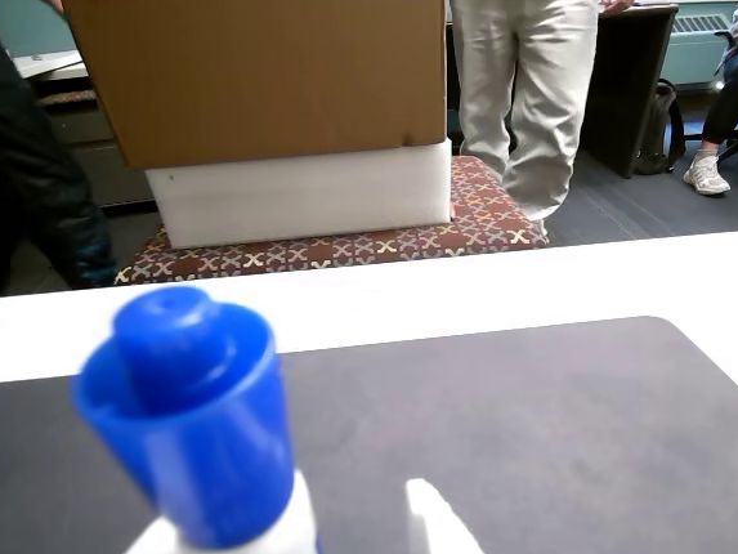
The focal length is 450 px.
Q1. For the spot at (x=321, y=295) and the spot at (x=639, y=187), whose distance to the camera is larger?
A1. spot at (x=639, y=187)

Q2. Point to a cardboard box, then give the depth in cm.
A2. (x=260, y=62), 52 cm

